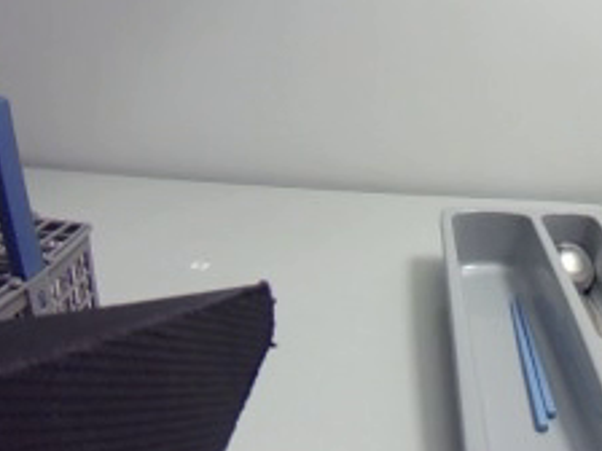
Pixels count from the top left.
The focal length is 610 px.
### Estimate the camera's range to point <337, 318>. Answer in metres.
about 0.498 metres

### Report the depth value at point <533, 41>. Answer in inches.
about 27.7 inches

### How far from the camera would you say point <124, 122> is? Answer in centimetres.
about 87.6 centimetres

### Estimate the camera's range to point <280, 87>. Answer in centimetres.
about 80.2 centimetres

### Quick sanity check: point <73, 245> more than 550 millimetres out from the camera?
nope

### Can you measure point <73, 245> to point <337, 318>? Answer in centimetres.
about 23.2 centimetres

